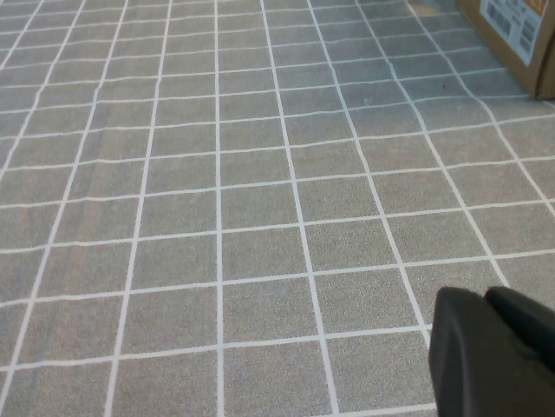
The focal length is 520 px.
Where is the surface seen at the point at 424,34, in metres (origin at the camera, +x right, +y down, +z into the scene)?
(0.135, -0.168, 0.480)

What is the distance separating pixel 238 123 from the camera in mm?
390

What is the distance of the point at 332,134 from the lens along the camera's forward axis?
373mm

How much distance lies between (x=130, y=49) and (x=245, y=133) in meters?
0.181

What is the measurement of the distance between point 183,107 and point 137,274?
0.169 m

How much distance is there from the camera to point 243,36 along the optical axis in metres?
0.494

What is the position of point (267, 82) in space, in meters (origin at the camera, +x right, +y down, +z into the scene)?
(-0.006, -0.112, 0.431)

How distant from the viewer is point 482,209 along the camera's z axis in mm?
310

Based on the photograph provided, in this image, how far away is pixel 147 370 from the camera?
245 millimetres

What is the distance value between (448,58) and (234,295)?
11.64 inches

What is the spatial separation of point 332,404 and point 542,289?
124 millimetres

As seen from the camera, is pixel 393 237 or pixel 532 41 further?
pixel 532 41

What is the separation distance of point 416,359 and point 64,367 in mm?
163

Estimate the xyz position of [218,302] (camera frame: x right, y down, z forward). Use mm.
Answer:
(-29, 43, 271)

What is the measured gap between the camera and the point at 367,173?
1.116 feet

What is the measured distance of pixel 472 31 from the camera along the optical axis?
47.9 cm

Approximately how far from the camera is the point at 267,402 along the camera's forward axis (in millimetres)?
230

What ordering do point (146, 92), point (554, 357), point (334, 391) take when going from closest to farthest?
point (554, 357) < point (334, 391) < point (146, 92)

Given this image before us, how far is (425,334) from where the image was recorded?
0.251 meters

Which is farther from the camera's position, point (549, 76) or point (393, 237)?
point (549, 76)

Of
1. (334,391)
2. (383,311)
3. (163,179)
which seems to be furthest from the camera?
(163,179)

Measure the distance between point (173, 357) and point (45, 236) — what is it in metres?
0.121

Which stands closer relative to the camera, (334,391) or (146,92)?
(334,391)
